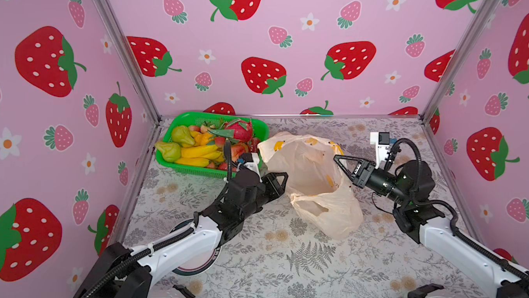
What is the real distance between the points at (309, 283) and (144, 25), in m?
0.974
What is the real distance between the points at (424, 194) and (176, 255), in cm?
51.8
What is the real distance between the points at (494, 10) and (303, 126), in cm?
73.8
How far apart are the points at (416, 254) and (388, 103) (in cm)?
63.2
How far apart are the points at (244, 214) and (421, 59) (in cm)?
88.0
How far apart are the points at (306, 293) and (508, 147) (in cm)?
72.3
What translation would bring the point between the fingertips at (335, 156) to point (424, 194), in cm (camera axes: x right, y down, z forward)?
16.6, 7.5, -13.5
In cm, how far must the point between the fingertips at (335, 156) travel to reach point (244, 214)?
27.8
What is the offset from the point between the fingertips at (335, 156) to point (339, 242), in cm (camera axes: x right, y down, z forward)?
4.4, 27.4, 14.4
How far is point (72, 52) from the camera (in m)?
0.774
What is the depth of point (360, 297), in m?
0.795
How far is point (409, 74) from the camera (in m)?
1.124
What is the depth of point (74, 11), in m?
0.779
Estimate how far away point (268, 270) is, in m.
0.843
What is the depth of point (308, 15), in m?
0.944
